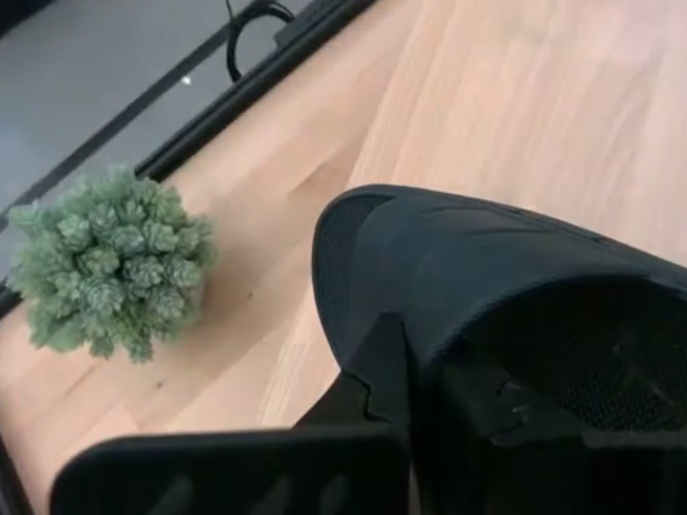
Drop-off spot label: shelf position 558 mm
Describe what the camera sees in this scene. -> A black slide sandal is at the black gripper, above a light wooden surface. A small green succulent-like plant sits to the left, near a dark edge. Beyond that edge is a grey area with a black cable at the top.
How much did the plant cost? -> Can't tell from the photo
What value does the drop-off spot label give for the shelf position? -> The label gives a shelf position of 558 mm.
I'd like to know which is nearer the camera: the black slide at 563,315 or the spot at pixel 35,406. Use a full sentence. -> In the depth comparison of the black slide at 563,315 and the spot at pixel 35,406, the closer one is the black slide at 563,315.
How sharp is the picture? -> Slightly soft and blurry
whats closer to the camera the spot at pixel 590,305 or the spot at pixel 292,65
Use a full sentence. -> Checking the spot at pixel 590,305 against the spot at pixel 292,65, the one with less depth is the spot at pixel 590,305.
